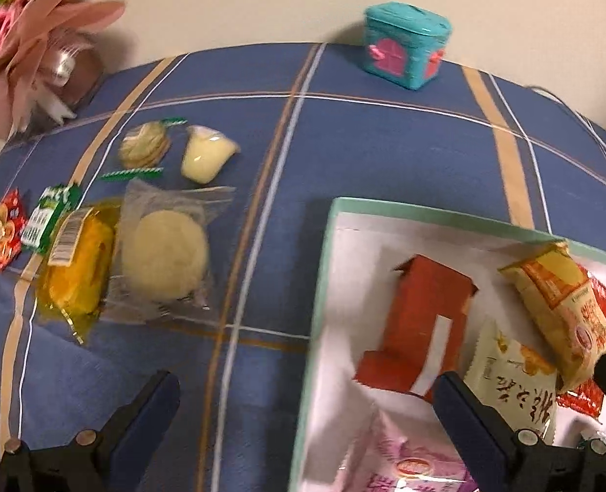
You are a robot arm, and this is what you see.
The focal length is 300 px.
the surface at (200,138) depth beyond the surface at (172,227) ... 3.6cm
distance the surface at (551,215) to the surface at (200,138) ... 29.7cm
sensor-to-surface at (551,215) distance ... 19.8cm
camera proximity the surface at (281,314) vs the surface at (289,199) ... the surface at (281,314)
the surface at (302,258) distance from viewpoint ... 18.9cm
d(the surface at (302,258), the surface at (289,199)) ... 4.7cm
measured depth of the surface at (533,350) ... 13.2cm
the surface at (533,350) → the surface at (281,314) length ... 15.7cm
